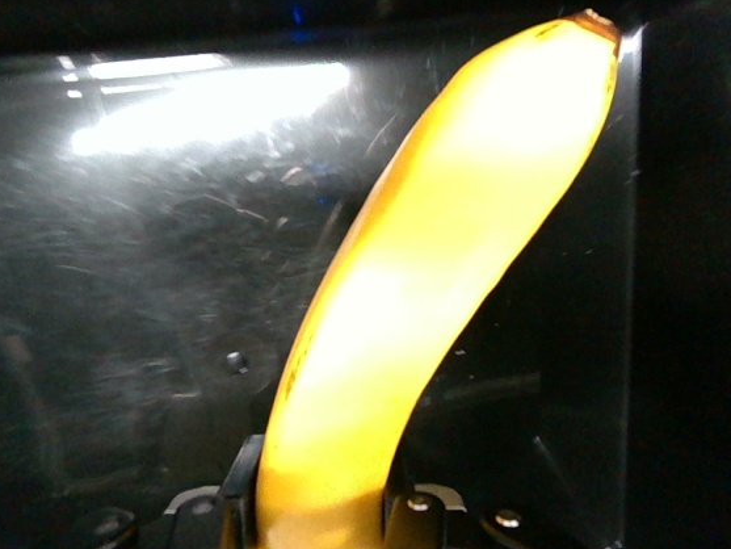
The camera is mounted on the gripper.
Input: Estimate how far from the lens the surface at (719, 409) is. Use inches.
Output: 6.3 inches
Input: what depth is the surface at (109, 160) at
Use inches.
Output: 6.6 inches
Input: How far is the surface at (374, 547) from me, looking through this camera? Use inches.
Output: 4.9 inches
